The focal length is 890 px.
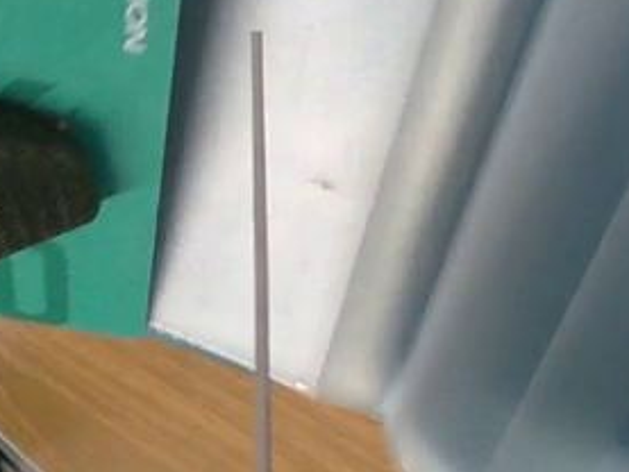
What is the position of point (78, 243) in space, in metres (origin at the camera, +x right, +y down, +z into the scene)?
(-0.037, 0.001, 0.139)

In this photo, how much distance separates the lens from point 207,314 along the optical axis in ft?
0.483

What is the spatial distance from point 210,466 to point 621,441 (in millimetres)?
137

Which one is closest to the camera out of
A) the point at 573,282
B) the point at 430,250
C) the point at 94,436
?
the point at 573,282

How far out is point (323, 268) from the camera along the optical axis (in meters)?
0.137

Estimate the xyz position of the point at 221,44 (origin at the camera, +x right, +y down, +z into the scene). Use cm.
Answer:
(-1.3, -2.6, 12.3)

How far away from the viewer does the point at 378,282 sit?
13.5cm

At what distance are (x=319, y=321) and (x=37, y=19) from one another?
0.205ft

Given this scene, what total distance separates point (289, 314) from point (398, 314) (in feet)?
0.061

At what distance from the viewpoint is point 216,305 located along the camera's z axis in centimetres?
14.5

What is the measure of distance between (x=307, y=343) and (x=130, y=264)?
3.2 cm

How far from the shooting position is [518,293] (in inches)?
4.48

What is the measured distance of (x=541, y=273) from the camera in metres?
0.110

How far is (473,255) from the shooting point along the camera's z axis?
0.119 meters

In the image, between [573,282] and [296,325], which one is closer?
[573,282]

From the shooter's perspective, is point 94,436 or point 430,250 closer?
point 430,250

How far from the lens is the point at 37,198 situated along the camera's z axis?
12.3 cm

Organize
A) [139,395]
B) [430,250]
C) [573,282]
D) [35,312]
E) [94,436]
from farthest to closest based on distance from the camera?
[94,436] → [139,395] → [35,312] → [430,250] → [573,282]

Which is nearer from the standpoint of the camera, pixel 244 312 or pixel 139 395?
pixel 244 312

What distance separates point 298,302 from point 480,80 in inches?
1.87

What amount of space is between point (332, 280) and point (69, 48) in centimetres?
5.2

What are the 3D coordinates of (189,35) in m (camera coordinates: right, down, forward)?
(-0.017, -0.027, 0.125)

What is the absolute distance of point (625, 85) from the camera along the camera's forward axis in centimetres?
9.6
